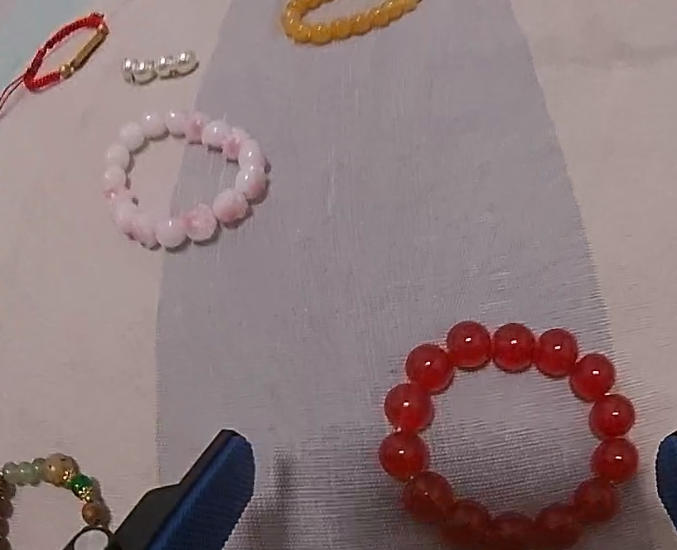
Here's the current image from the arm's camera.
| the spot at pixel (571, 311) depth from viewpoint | 146 millimeters |
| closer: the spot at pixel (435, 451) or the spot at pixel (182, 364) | the spot at pixel (435, 451) |
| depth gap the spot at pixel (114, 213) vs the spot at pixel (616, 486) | 72 millimeters |
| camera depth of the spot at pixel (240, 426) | 150 millimeters |
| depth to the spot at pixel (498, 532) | 121 millimeters |
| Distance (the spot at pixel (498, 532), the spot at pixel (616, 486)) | 37 millimeters |
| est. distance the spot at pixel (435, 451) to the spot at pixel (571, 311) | 60 millimeters |
